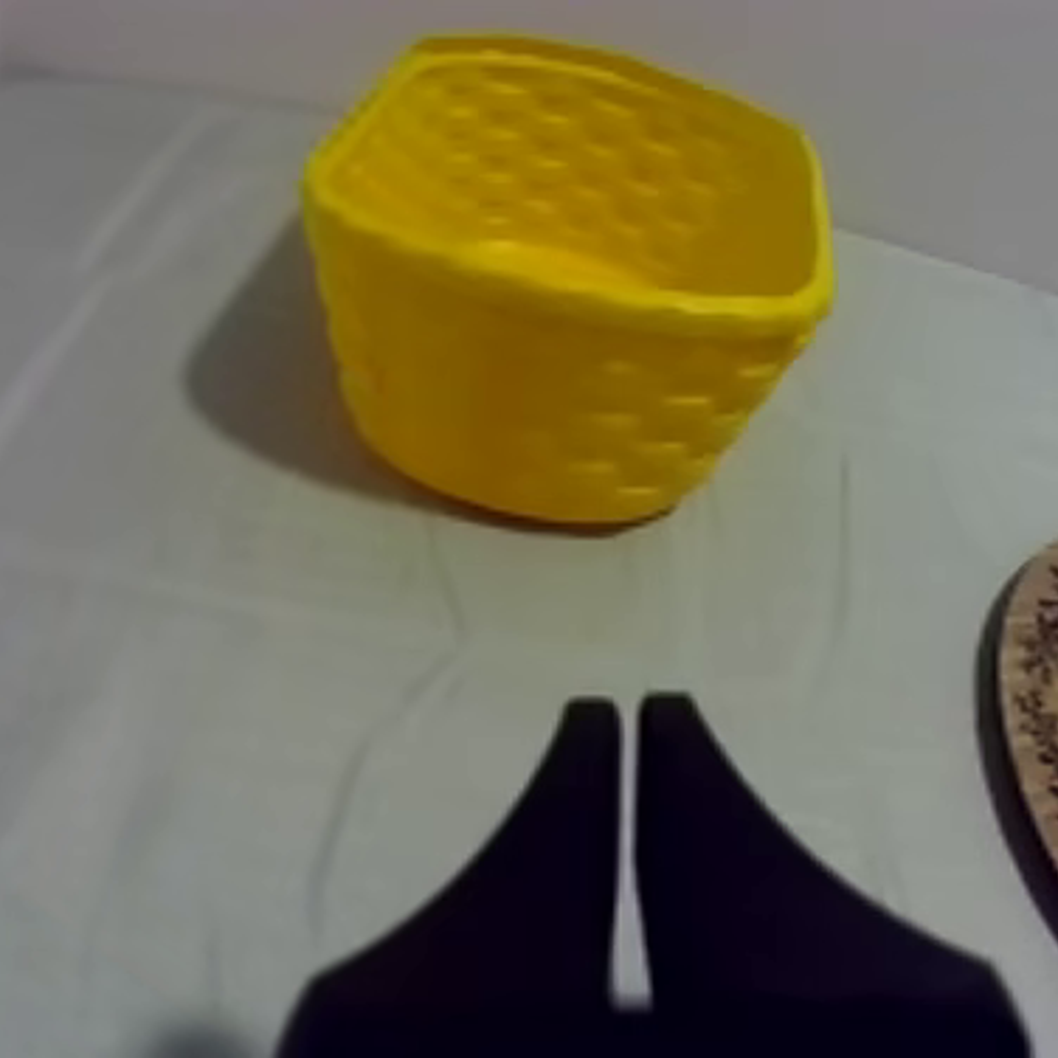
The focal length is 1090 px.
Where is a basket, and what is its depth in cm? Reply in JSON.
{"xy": [569, 218], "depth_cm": 54.9}
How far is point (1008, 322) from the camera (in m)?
0.677
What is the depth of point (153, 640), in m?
0.333
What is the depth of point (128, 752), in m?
0.300
